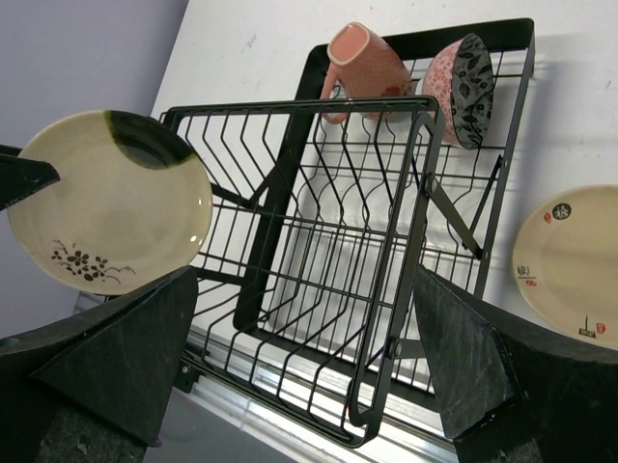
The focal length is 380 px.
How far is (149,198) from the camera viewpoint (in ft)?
1.09

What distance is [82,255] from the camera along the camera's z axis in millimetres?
304

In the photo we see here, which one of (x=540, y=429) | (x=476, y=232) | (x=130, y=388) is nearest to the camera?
(x=540, y=429)

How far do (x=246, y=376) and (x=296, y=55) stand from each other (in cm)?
52.5

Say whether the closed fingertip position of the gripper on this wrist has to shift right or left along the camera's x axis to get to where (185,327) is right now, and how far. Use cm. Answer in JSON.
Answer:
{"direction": "left", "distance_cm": 4.3}

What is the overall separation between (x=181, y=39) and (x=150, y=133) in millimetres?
652

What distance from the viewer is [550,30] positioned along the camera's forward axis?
445mm

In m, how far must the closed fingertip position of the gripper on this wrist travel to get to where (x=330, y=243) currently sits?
0.37

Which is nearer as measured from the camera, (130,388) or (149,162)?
(130,388)

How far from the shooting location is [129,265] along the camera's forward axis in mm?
320

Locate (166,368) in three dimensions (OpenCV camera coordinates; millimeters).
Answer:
(-48, 45, 120)

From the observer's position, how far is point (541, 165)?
1.363 ft

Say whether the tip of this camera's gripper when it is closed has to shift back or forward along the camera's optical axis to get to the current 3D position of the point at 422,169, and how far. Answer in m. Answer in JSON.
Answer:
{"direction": "forward", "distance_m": 0.071}

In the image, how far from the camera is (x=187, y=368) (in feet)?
1.92

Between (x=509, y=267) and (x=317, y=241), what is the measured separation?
24.1cm

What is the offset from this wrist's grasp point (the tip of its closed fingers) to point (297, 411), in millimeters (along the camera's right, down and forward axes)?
(-6, 89, 73)

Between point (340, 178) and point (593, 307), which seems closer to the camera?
point (593, 307)

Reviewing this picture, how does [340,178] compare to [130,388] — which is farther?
[340,178]

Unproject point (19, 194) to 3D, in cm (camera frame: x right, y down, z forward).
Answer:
(-19.9, -2.4, 25.1)

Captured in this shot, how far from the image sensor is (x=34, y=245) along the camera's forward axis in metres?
0.28

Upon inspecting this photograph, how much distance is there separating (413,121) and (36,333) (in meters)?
0.18

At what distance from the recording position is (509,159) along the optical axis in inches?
15.54

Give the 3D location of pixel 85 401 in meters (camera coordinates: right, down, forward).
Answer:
(-0.049, 0.037, 0.080)

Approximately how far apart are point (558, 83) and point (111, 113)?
0.46m

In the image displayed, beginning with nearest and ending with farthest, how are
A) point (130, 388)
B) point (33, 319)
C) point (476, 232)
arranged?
point (130, 388), point (476, 232), point (33, 319)

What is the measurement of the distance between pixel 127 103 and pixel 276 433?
0.74 metres

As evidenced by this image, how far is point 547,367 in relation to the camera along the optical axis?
6.2 centimetres
